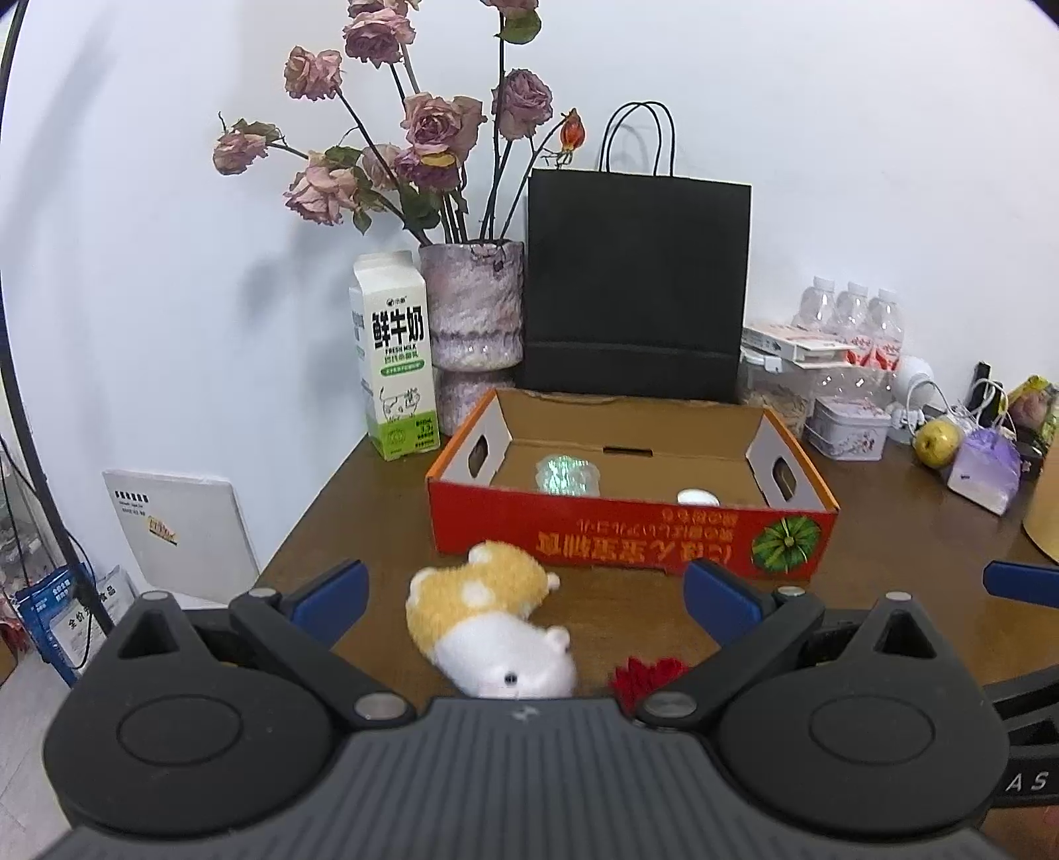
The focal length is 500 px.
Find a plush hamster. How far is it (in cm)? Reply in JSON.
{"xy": [468, 613], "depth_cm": 27.1}
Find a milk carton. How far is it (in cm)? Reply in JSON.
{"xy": [388, 297], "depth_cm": 49.2}
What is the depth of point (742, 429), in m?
0.538
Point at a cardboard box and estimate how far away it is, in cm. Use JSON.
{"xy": [770, 526], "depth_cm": 33.8}
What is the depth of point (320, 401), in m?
0.726
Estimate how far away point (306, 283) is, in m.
0.649
